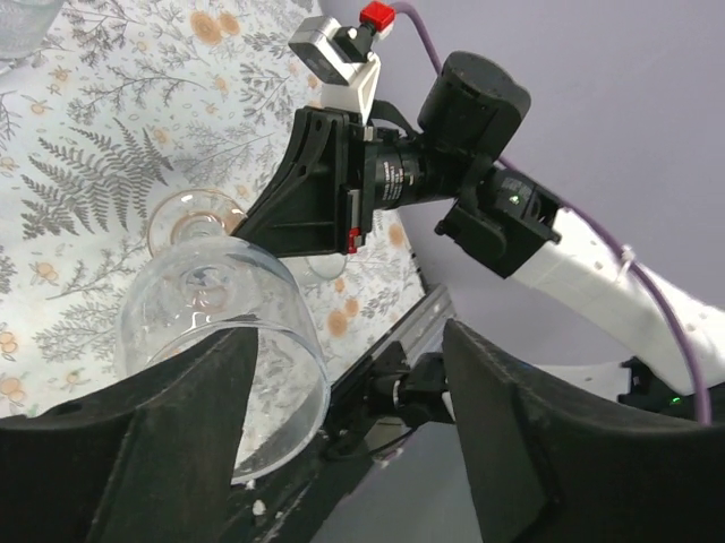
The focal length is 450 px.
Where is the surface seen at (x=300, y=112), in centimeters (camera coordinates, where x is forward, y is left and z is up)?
(32.0, 3.8, 11.8)

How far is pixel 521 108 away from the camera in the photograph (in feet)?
1.018

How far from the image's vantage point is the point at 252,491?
0.483 m

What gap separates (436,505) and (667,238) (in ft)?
1.766

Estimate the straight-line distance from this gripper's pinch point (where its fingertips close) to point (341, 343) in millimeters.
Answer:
477

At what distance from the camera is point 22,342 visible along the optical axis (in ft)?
1.132

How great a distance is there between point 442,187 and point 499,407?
0.964 ft

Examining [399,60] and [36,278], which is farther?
[399,60]

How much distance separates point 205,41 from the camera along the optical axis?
519mm

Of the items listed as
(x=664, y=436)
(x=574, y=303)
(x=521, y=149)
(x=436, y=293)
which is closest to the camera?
(x=664, y=436)

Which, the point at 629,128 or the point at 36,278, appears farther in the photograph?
the point at 629,128

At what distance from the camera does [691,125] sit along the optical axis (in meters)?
0.539

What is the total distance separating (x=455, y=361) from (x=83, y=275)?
371 millimetres

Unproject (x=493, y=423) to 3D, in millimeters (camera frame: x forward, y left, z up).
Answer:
(94, -30, -32)

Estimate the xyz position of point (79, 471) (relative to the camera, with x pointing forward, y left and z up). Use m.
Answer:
(0.054, 0.033, -0.024)

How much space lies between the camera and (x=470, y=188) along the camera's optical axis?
345 mm

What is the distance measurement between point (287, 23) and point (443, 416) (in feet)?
1.901

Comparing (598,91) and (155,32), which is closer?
(155,32)

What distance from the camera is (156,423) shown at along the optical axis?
74mm

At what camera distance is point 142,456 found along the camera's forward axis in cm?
6.8

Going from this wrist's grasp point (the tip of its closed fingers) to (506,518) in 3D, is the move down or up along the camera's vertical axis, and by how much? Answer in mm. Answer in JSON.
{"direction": "down", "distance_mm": 30}

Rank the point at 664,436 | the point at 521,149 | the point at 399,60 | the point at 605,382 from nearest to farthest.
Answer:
the point at 664,436
the point at 605,382
the point at 521,149
the point at 399,60

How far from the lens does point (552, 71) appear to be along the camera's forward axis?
2.000 ft

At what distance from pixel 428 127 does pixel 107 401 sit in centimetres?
30.7

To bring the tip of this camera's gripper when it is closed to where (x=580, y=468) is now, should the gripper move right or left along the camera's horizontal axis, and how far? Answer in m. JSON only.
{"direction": "right", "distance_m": 0.032}

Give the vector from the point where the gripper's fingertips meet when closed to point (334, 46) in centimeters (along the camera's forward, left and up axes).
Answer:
(13.7, 1.1, 16.6)

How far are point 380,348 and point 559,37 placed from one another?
0.501 metres
